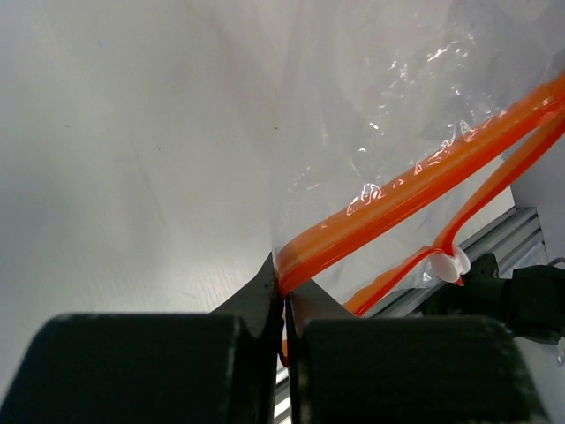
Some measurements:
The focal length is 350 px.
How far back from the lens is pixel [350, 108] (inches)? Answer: 16.5
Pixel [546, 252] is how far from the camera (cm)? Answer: 67.5
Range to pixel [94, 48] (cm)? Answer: 27.2
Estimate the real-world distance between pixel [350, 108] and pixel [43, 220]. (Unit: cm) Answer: 33.5
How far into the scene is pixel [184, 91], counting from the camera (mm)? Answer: 309
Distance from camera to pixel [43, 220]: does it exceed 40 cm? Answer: Nope.
